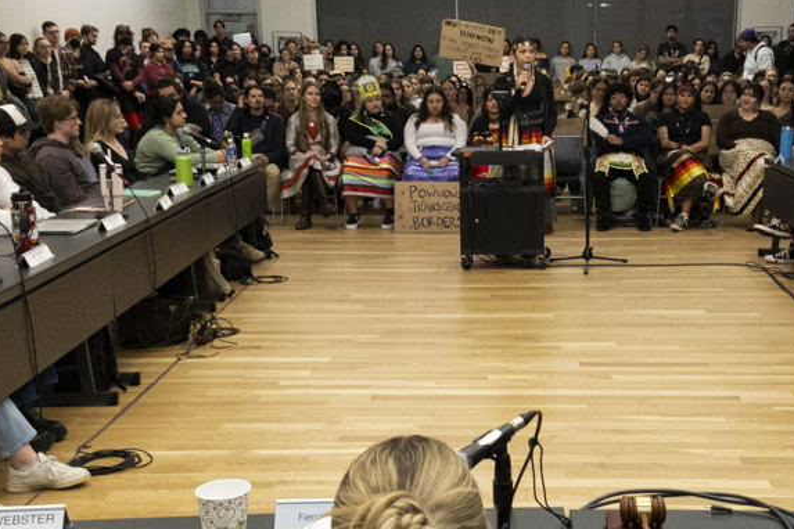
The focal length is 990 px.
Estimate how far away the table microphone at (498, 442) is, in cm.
143.7
